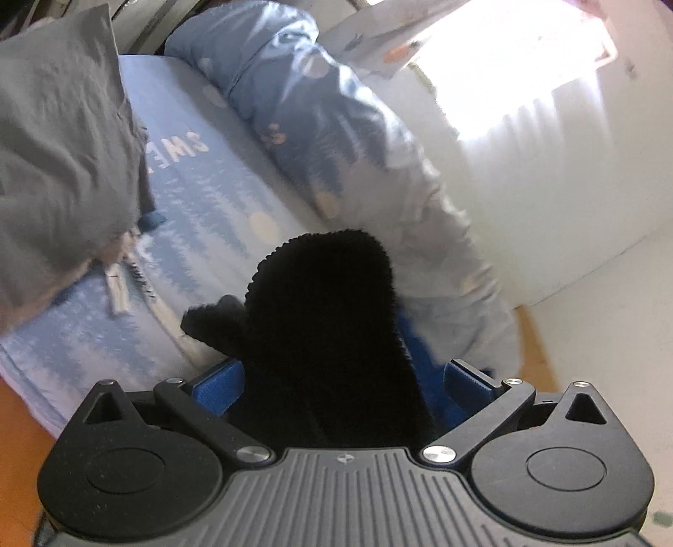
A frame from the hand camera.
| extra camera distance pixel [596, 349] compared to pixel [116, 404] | 46.2 in |
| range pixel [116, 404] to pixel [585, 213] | 76.4 in |
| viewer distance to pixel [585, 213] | 53.2 in |
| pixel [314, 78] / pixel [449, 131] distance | 33.8 in |
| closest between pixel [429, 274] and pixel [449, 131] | Pixel [429, 274] |
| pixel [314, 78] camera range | 25.5 in |
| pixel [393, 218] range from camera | 32.0 in |
